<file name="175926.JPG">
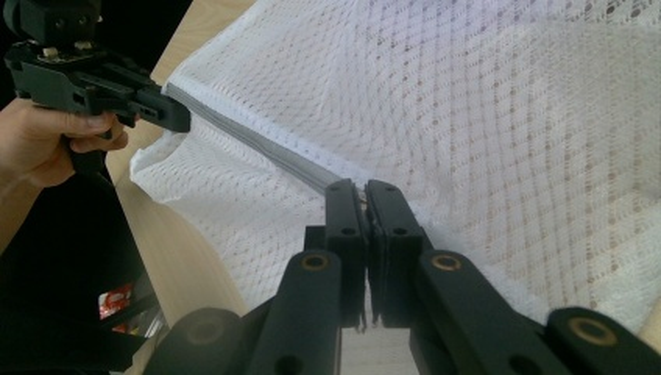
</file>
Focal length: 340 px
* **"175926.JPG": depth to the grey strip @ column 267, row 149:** 0.18 m
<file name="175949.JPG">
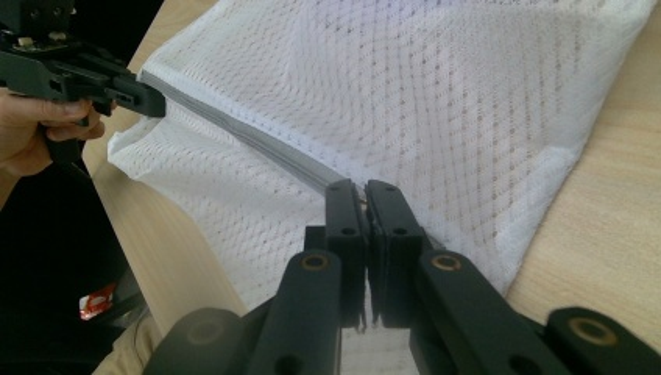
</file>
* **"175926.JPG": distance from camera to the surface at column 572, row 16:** 0.12 m
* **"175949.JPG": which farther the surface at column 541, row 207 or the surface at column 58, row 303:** the surface at column 58, row 303
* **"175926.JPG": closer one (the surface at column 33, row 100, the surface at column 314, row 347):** the surface at column 314, row 347
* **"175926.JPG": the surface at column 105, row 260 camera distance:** 1.33 m
